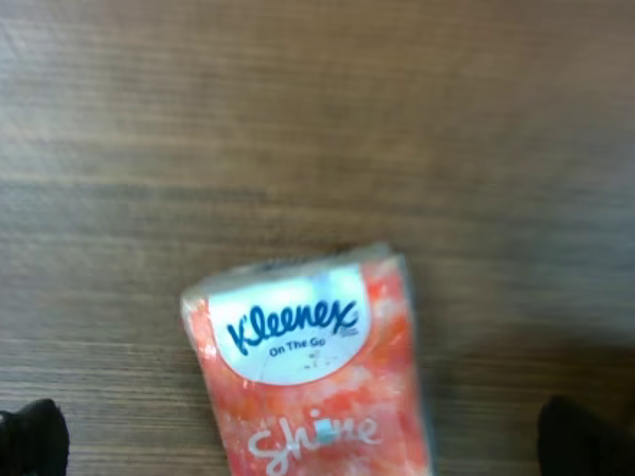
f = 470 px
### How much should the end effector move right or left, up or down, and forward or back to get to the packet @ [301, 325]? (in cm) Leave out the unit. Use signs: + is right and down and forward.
-0.2, -0.9, 2.2

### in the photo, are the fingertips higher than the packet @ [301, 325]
no

